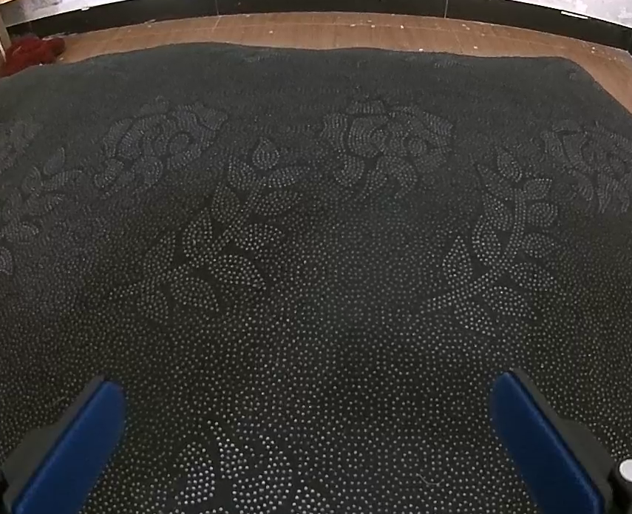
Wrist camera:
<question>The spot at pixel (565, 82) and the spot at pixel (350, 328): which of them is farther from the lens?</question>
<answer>the spot at pixel (565, 82)</answer>
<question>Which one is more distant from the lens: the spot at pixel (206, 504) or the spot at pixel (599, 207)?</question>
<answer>the spot at pixel (599, 207)</answer>
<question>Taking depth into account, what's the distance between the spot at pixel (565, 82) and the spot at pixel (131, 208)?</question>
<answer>38.8 cm</answer>
